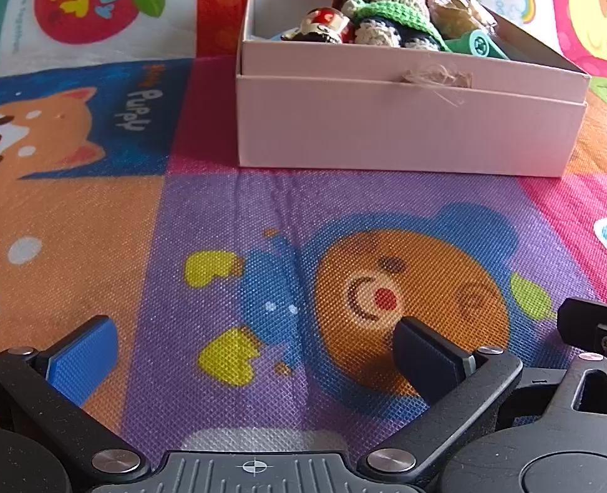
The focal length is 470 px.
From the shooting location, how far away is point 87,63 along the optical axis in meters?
0.371

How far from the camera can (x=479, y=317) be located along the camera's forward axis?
0.175 meters

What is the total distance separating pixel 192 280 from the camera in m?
0.179

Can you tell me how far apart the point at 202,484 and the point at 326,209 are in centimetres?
17.2

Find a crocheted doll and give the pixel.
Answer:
(383, 0)

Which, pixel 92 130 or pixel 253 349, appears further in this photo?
pixel 92 130

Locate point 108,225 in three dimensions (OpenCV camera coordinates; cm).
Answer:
(-8.9, -0.9, 20.0)

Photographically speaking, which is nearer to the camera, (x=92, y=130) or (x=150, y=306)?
(x=150, y=306)

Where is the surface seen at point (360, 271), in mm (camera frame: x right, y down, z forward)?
(24, 10, 191)

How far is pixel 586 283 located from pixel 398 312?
10.0 cm

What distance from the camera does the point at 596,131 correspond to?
323 millimetres

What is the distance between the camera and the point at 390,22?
23.6cm

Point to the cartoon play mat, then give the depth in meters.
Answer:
(140, 237), 0.196 meters

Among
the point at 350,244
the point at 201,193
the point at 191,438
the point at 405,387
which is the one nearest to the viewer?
the point at 191,438

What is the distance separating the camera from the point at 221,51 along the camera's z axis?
1.280ft

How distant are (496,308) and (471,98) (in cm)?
11.0

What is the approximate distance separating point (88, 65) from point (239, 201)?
0.264 meters

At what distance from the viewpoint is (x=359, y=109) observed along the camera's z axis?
0.733ft

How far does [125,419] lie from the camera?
13.1cm
